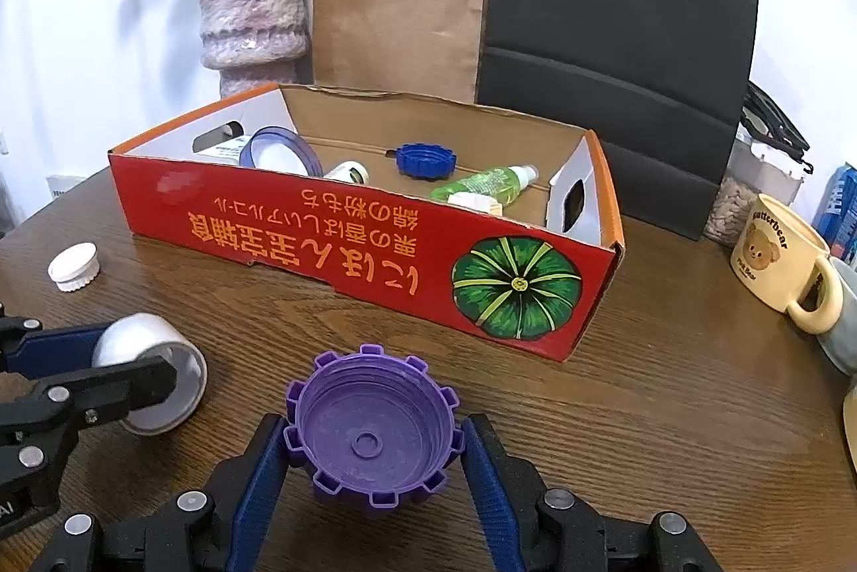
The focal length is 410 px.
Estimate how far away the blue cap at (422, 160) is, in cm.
35.4
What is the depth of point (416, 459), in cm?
11.2
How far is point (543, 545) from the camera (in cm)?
6.6
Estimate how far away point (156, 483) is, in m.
0.136
